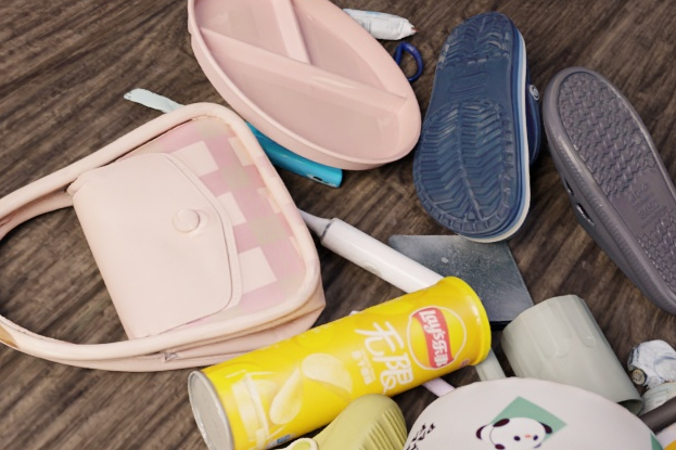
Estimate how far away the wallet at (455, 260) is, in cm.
86.6
